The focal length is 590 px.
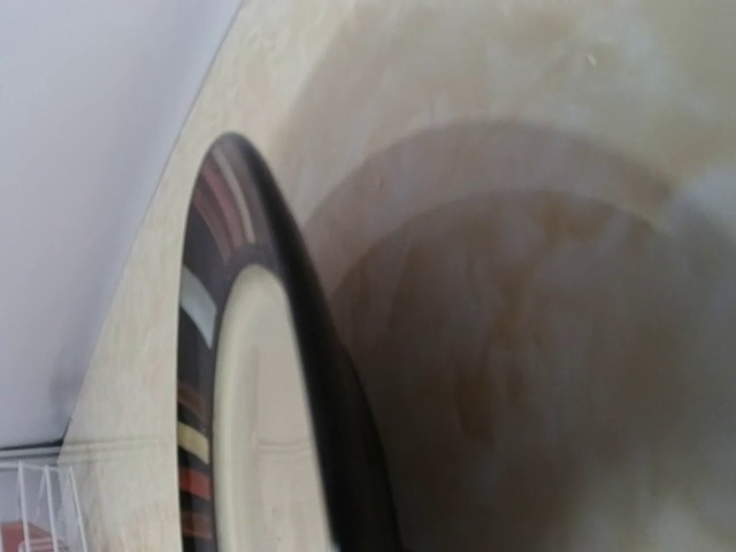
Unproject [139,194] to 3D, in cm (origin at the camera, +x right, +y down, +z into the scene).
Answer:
(-17.9, -6.5, 45.2)

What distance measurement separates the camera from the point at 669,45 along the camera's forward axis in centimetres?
11.1

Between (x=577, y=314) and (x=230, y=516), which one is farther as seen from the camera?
(x=230, y=516)

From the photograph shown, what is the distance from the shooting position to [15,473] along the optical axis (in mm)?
872

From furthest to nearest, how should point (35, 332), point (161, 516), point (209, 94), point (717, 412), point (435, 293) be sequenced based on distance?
point (35, 332) → point (161, 516) → point (209, 94) → point (435, 293) → point (717, 412)

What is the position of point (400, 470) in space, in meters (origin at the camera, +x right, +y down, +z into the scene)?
(0.012, 0.061, 0.178)

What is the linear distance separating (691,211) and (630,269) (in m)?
0.018

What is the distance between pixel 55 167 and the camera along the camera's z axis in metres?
0.400

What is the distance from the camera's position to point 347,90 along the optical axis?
0.208 metres

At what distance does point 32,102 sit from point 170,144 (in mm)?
97

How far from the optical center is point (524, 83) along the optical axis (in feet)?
0.469

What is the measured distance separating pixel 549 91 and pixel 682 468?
9.2 cm

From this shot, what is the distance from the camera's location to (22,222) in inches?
17.19

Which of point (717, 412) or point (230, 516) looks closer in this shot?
point (717, 412)

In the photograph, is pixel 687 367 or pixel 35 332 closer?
pixel 687 367

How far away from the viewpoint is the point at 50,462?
0.906 meters

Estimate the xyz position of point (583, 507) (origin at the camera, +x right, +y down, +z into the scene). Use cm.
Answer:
(5.1, 5.3, 12.5)

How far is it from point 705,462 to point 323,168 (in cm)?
16.3

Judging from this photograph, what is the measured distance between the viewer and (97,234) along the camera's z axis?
480mm

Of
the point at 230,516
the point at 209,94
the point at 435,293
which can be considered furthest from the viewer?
the point at 209,94

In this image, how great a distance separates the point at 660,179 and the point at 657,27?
0.034 meters

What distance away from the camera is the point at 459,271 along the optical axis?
161 mm

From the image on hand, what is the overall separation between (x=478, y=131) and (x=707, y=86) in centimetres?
6.4
